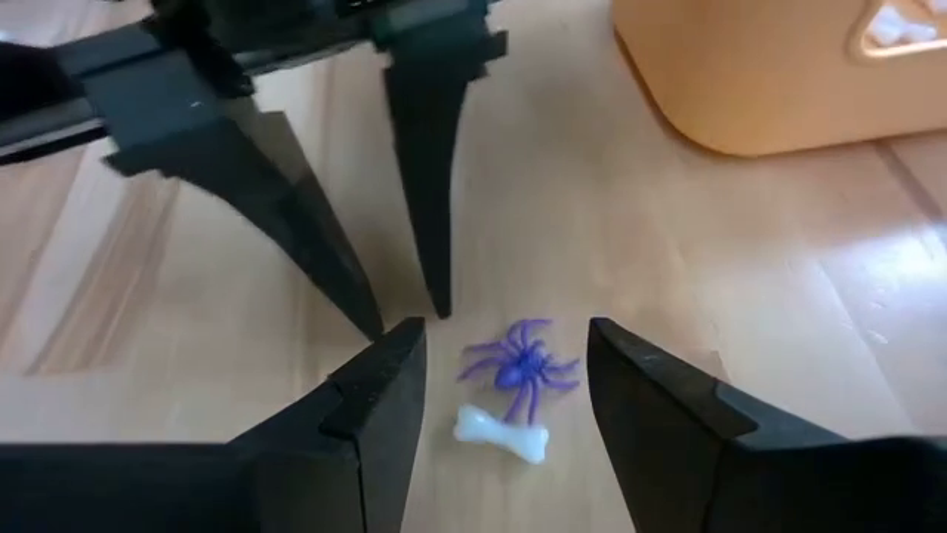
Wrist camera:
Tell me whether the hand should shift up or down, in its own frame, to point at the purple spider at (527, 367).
Down
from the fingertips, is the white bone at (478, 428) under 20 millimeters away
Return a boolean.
False
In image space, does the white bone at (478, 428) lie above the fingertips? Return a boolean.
False
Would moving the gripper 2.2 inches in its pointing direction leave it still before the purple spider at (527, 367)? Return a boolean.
False
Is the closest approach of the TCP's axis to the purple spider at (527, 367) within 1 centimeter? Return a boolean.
False
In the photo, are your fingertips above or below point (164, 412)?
Above
